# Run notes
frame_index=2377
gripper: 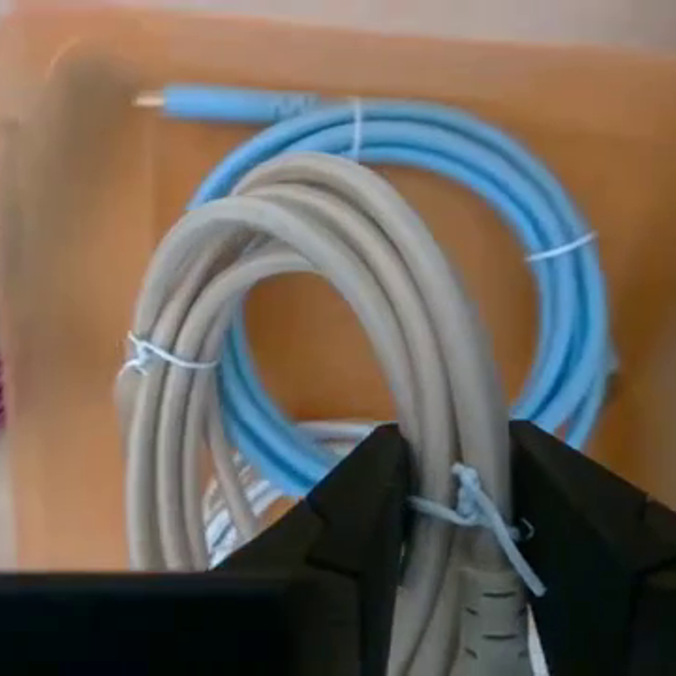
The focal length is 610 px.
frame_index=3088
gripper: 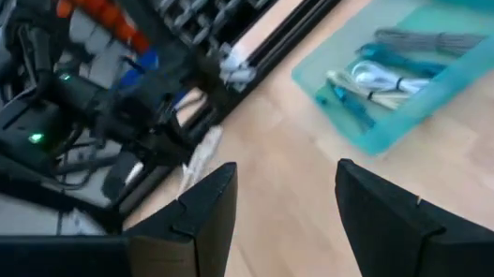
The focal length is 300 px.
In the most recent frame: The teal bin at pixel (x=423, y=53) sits 42.9 cm from the gripper's fingertips.
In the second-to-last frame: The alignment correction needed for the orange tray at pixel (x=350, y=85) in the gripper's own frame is 2.4 cm left and 6.5 cm up.
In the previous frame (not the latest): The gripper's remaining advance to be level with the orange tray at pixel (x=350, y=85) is 11.8 cm.
